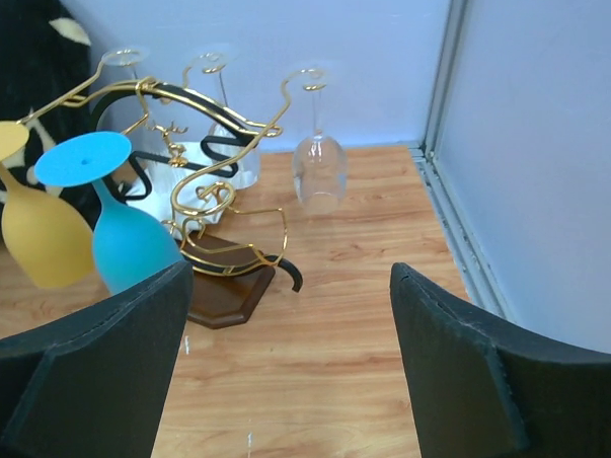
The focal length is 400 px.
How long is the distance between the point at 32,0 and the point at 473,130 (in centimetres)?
69.2

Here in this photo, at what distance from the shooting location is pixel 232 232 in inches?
24.93

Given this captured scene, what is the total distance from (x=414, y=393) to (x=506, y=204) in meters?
0.51

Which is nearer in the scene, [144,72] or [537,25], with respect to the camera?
[537,25]

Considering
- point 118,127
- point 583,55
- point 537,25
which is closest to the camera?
point 583,55

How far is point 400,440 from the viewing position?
41.2cm

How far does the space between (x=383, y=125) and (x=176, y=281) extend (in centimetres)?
73.9

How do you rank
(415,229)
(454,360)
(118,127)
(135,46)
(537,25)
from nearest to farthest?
(454,360) → (537,25) → (415,229) → (135,46) → (118,127)

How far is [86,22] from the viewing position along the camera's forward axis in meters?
0.63

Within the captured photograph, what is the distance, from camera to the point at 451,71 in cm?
69.4

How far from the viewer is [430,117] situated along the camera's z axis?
2.555ft

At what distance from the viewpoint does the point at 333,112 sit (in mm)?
780

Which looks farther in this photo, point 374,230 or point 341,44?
point 341,44

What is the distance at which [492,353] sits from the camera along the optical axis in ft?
0.23

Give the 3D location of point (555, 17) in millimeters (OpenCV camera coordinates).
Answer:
(272, -230, 418)

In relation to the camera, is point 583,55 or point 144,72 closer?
point 583,55

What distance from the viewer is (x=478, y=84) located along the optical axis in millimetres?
605

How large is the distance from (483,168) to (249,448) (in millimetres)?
509

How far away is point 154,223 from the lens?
390 millimetres

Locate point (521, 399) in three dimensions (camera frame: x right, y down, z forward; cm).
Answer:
(3.3, 2.6, 6.1)

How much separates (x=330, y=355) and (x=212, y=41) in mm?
546

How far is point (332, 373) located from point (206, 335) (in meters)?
0.17

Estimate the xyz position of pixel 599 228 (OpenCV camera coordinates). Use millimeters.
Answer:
(290, -1, 384)
